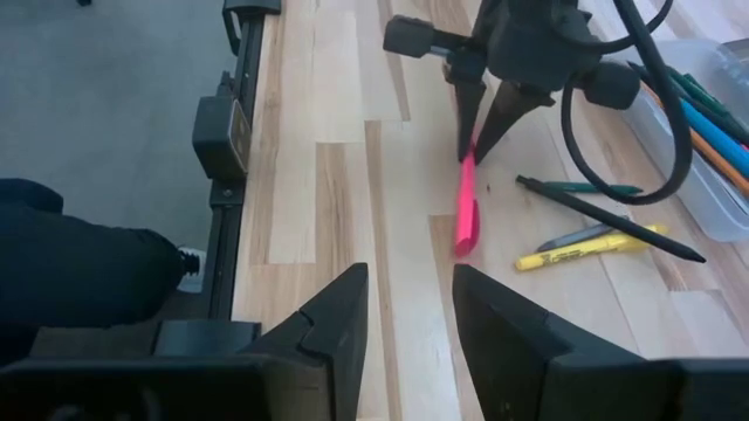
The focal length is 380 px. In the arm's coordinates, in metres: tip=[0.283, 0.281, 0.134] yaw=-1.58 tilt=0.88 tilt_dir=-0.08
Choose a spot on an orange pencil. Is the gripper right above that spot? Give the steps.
Orange pencil: at (732, 171)
Going straight down, the gripper lands at: (371, 360)
Error right in the image ≈ 0.319 m
Error up in the image ≈ 0.163 m
Image right, in the arm's axes = (cos(yaw), sin(yaw)) = (cos(-1.58), sin(-1.58)) = (-0.009, -1.000)
Image up, in the arm's axes = (-sin(yaw), cos(yaw)) = (1.000, -0.009)
Move = error right × image right + error up × image up = 0.319 × (-0.009, -1.000) + 0.163 × (1.000, -0.009) = (0.160, -0.320) m
Goal = tip + move = (0.283, 0.281) + (0.160, -0.320) = (0.443, -0.039) m
Distance to move = √(0.160² + (-0.320)²) = 0.358 m
Lined up (within 0.02 m)? 0.358 ≥ 0.02, so no
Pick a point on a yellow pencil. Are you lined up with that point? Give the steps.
Yellow pencil: at (617, 241)
Going straight down, the gripper lands at: (371, 360)
Error right in the image ≈ 0.191 m
Error up in the image ≈ 0.090 m
Image right, in the arm's axes = (cos(yaw), sin(yaw)) = (cos(-1.58), sin(-1.58)) = (-0.009, -1.000)
Image up, in the arm's axes = (-sin(yaw), cos(yaw)) = (1.000, -0.009)
Move = error right × image right + error up × image up = 0.191 × (-0.009, -1.000) + 0.090 × (1.000, -0.009) = (0.088, -0.192) m
Goal = tip + move = (0.283, 0.281) + (0.088, -0.192) = (0.371, 0.089) m
Distance to move = √(0.088² + (-0.192)²) = 0.211 m
Lined up (within 0.02 m)? 0.211 ≥ 0.02, so no
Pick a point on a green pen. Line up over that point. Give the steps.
Green pen: at (574, 187)
Going straight down, the gripper lands at: (371, 360)
Error right in the image ≈ 0.171 m
Error up in the image ≈ 0.142 m
Image right, in the arm's axes = (cos(yaw), sin(yaw)) = (cos(-1.58), sin(-1.58)) = (-0.009, -1.000)
Image up, in the arm's axes = (-sin(yaw), cos(yaw)) = (1.000, -0.009)
Move = error right × image right + error up × image up = 0.171 × (-0.009, -1.000) + 0.142 × (1.000, -0.009) = (0.140, -0.172) m
Goal = tip + move = (0.283, 0.281) + (0.140, -0.172) = (0.423, 0.109) m
Distance to move = √(0.140² + (-0.172)²) = 0.222 m
Already lined up (within 0.02 m)? 0.222 ≥ 0.02, so no
